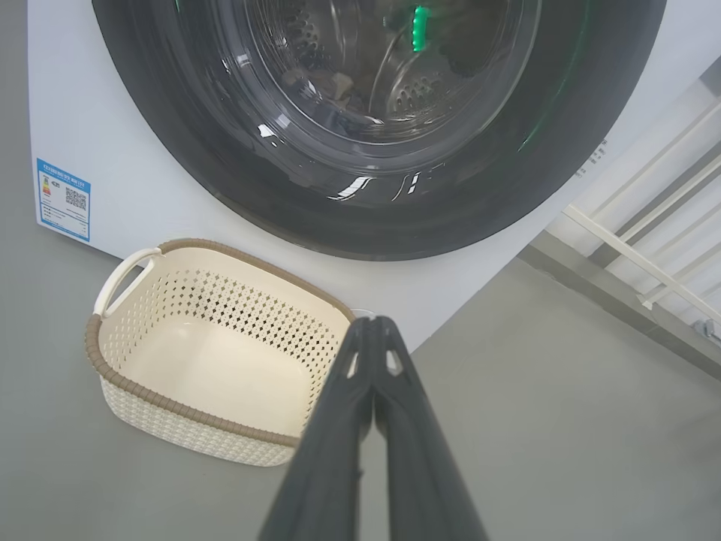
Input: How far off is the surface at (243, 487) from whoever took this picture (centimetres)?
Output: Estimated at 44.4 cm.
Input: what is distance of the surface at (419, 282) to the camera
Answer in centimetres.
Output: 51.2 cm, roughly.
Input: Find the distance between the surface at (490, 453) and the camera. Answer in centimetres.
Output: It's 64.4 cm away.
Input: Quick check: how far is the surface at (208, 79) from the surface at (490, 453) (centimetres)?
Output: Just about 69.4 cm.
